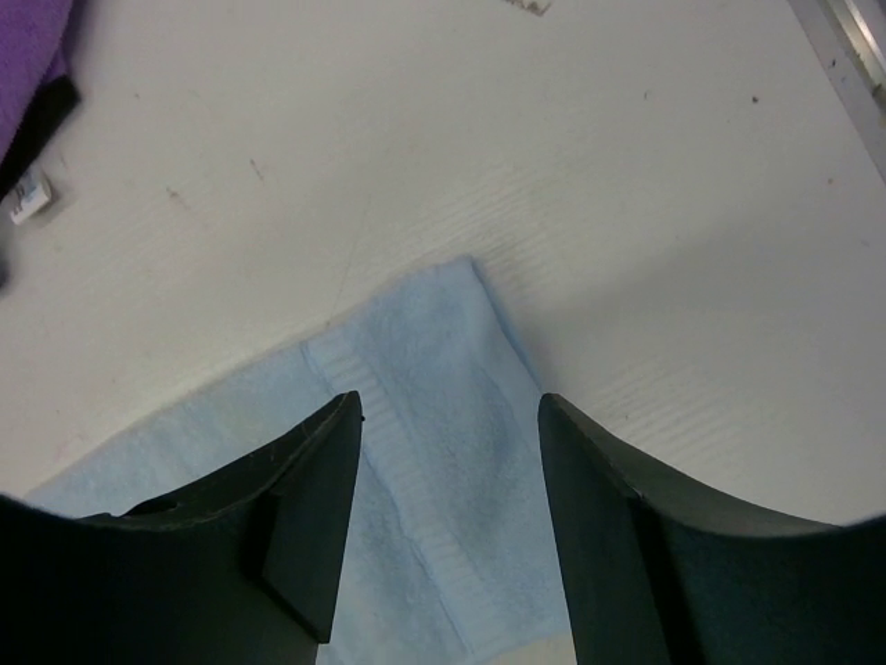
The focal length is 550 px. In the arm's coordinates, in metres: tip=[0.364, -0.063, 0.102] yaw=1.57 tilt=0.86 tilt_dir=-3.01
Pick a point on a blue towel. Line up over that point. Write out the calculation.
Blue towel: pixel (429, 374)
Spot straight below the gripper: (482, 377)
Gap right in the image ~ -0.023 m
Gap up in the image ~ 0.001 m
Image right, in the arm's axes = (cos(yaw), sin(yaw)) = (cos(1.57), sin(1.57)) = (0.001, 1.000)
Image up, in the arm's axes = (-sin(yaw), cos(yaw)) = (-1.000, 0.001)
Move = gap right * image right + gap up * image up = -0.023 * (0.001, 1.000) + 0.001 * (-1.000, 0.001) = (-0.001, -0.023) m
Goal = tip + move = (0.364, -0.063) + (-0.001, -0.023) = (0.363, -0.086) m
Length of the move = sqrt((-0.001)**2 + (-0.023)**2) = 0.023 m
Lined up to begin with (within 0.02 m)? 0.023 >= 0.02, so no
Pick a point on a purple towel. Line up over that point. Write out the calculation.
Purple towel: pixel (28, 56)
Spot straight below the gripper: (482, 377)
Gap right in the image ~ -0.198 m
Gap up in the image ~ 0.141 m
Image right, in the arm's axes = (cos(yaw), sin(yaw)) = (cos(1.57), sin(1.57)) = (0.001, 1.000)
Image up, in the arm's axes = (-sin(yaw), cos(yaw)) = (-1.000, 0.001)
Move = gap right * image right + gap up * image up = -0.198 * (0.001, 1.000) + 0.141 * (-1.000, 0.001) = (-0.141, -0.198) m
Goal = tip + move = (0.364, -0.063) + (-0.141, -0.198) = (0.223, -0.261) m
Length of the move = sqrt((-0.141)**2 + (-0.198)**2) = 0.243 m
Lined up to begin with (within 0.02 m)? 0.243 >= 0.02, so no
